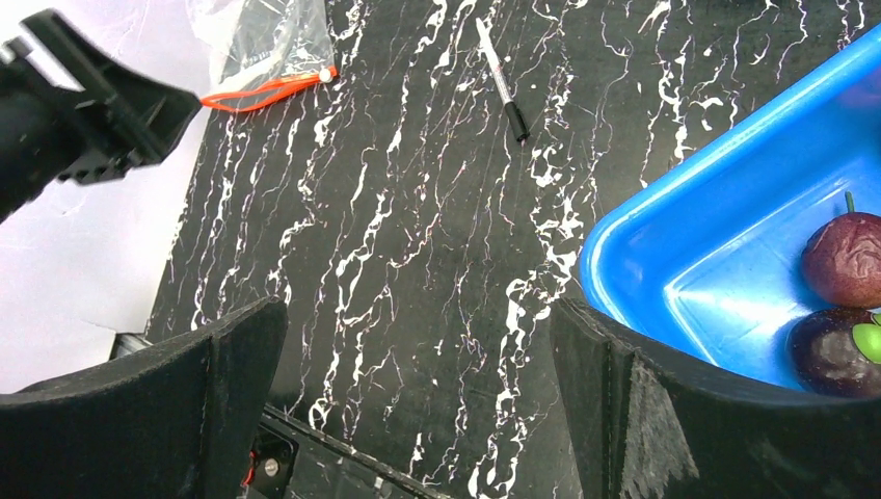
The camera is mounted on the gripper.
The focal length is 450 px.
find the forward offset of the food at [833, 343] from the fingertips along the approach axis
4.2 cm
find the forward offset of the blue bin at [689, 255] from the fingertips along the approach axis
13.9 cm
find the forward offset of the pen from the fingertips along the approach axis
30.0 cm
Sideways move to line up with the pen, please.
right by 9.1 cm
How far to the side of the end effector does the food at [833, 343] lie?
right by 24.3 cm
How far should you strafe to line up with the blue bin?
right by 20.6 cm
